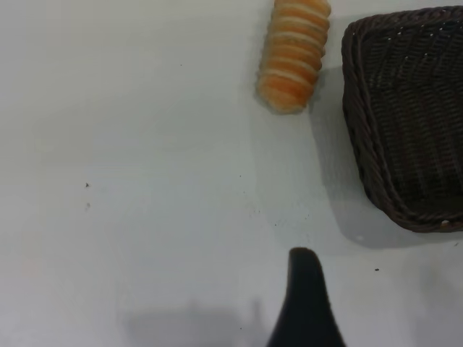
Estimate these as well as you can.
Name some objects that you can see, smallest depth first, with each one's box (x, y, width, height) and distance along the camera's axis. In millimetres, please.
brown bread roll: [257, 0, 74, 113], 453 mm
dark brown wicker basket: [342, 7, 121, 225], 466 mm

